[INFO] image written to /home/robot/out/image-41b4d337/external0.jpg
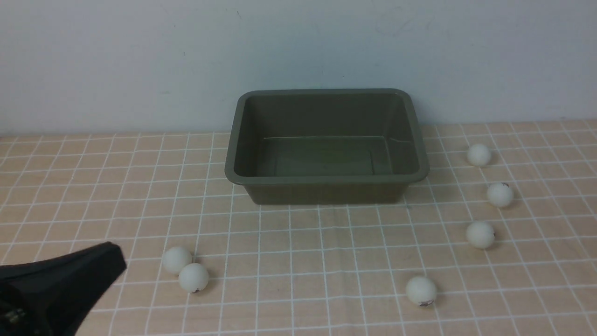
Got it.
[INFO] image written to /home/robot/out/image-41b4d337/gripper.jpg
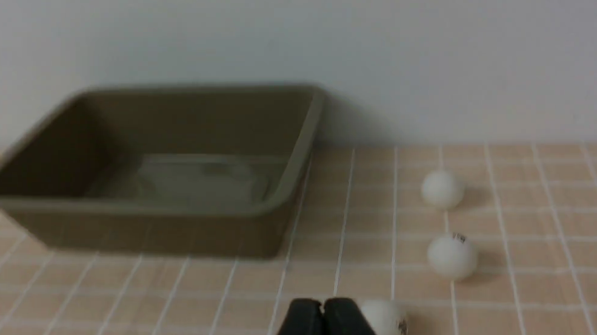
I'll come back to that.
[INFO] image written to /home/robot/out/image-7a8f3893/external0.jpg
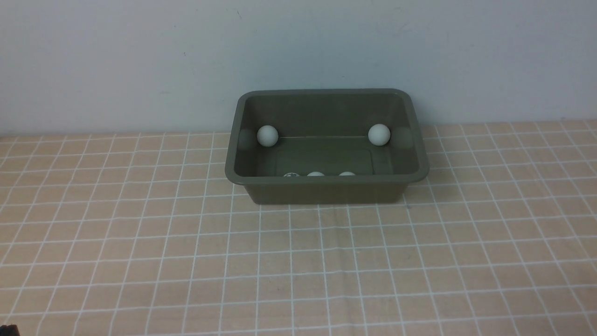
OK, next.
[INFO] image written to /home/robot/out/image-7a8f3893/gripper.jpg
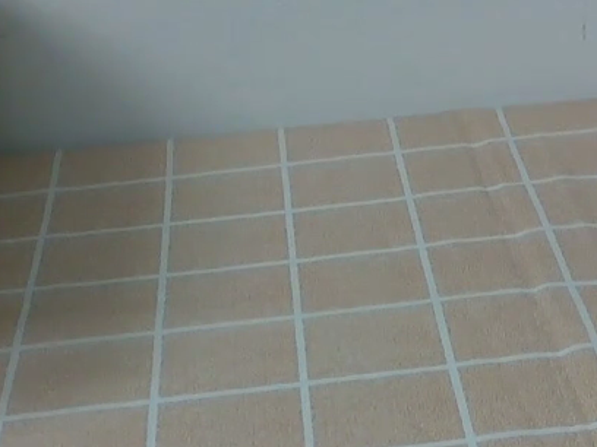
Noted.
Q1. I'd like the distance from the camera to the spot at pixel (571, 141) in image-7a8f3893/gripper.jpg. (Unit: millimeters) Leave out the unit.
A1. 551

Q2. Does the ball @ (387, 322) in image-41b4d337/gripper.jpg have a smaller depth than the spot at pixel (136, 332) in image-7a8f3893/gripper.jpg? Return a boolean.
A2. true

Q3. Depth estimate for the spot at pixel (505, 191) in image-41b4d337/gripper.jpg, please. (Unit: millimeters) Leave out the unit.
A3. 531

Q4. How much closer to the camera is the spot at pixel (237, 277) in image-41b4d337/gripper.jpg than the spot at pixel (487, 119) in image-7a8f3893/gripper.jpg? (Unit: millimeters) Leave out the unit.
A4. 93

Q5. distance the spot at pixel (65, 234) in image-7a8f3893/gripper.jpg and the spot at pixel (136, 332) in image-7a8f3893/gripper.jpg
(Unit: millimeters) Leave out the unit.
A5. 83

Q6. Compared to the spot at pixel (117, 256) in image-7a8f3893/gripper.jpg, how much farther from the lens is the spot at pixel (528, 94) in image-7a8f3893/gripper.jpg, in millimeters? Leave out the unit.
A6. 86

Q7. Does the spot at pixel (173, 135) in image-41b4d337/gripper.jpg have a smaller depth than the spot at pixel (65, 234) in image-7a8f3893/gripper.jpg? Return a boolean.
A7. false

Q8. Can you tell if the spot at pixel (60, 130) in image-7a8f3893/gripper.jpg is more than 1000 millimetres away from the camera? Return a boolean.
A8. false

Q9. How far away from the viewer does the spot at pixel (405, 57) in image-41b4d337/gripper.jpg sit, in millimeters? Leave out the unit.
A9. 566

